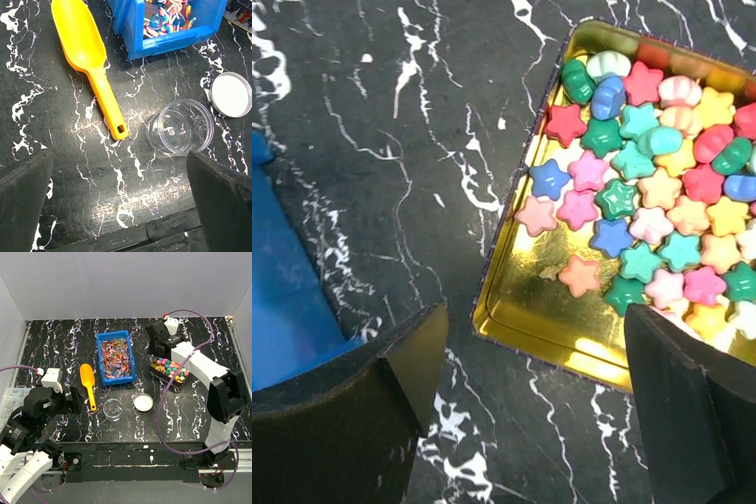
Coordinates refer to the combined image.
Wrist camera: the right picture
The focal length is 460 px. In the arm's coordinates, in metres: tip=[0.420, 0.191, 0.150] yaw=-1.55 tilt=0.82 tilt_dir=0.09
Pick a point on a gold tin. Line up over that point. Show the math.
Gold tin: pixel (536, 304)
Spot straight below the gripper: (550, 277)
Gap right in the picture ≈ -0.008 m
Gap up in the picture ≈ -0.017 m
Picture right, in the arm's axes = (cos(yaw), sin(yaw)) = (cos(-1.55), sin(-1.55)) = (0.021, -1.000)
Picture up, in the arm's axes = (-sin(yaw), cos(yaw)) = (1.000, 0.021)
Move = gap right · picture right + gap up · picture up = -0.008 · (0.021, -1.000) + (-0.017) · (1.000, 0.021) = (-0.017, 0.008) m
New position = tip + move = (0.420, 0.191) + (-0.017, 0.008) = (0.403, 0.199) m
Distance to move = √((-0.017)² + 0.008²) = 0.019 m
Lined up to begin with (within 0.02 m)? 0.019 < 0.02, so yes
